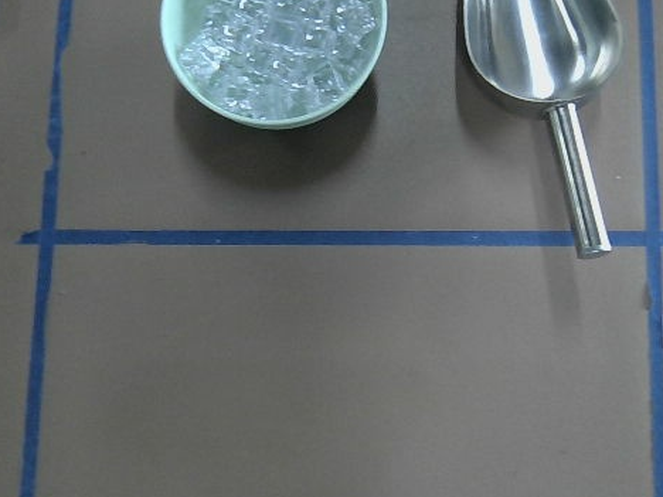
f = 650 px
What's the distance to the spot at pixel (298, 234) from the camera position? -> In camera coordinates, the spot at pixel (298, 234) has a depth of 44cm.
From where this photo was taken, how far away is the spot at pixel (621, 10)? -> The z-distance from the camera to the spot at pixel (621, 10) is 45cm.
How far away from the viewer does the spot at pixel (53, 177) sit? -> The camera sees the spot at pixel (53, 177) at a depth of 45cm.
Measure the straight-line distance from the spot at pixel (410, 469) to the spot at pixel (53, 177). -> The estimated distance from the spot at pixel (53, 177) to the spot at pixel (410, 469) is 30cm.
Tell me the distance between the camera and the spot at pixel (410, 469). -> The image puts the spot at pixel (410, 469) at a depth of 41cm.
Camera distance of the spot at pixel (221, 98)? -> The distance from the camera to the spot at pixel (221, 98) comes out to 41cm.
Please tell me the depth of the spot at pixel (65, 227) as seen from the camera. -> The z-distance from the camera to the spot at pixel (65, 227) is 45cm.
